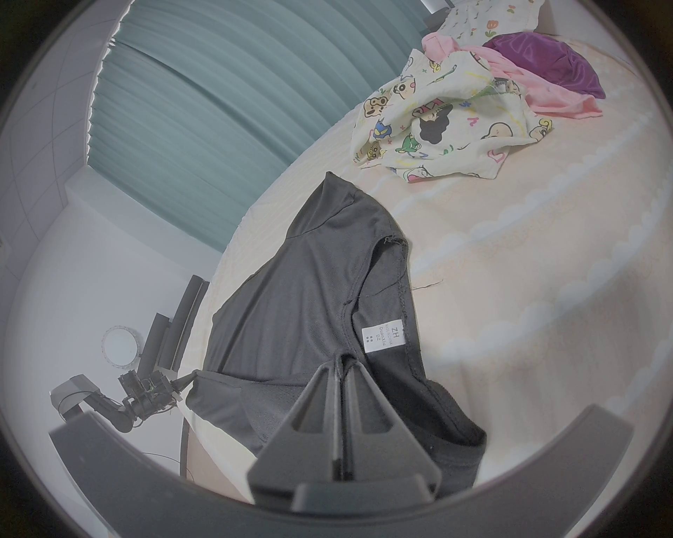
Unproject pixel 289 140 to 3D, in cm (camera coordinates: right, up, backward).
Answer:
(-38.6, 104.4, -126.9)

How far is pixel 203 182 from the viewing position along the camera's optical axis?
153.2cm

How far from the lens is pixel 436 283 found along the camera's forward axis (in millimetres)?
130

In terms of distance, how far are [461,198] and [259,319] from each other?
1.084ft

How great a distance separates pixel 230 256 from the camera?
884mm

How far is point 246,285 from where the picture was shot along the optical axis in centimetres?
42.0

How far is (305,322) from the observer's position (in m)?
0.209

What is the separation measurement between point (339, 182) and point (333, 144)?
16.62 inches

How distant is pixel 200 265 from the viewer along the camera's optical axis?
81.85 inches

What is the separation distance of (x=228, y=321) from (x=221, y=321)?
71 mm

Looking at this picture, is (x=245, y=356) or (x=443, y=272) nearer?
(x=443, y=272)

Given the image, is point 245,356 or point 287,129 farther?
point 287,129

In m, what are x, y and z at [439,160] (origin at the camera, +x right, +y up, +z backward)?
(0.109, 0.115, -0.159)

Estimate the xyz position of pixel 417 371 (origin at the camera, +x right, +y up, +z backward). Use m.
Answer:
(0.055, -0.069, -0.106)

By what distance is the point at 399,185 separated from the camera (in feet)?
0.701

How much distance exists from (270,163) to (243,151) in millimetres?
262

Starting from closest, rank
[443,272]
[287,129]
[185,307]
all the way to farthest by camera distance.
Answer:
[443,272] < [287,129] < [185,307]

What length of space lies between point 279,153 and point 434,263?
1.661 meters

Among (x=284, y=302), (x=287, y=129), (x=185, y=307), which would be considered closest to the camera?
(x=284, y=302)

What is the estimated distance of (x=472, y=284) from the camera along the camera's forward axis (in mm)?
111

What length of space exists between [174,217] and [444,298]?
9.308 feet

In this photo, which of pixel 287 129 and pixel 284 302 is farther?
pixel 287 129

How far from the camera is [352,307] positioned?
0.169m
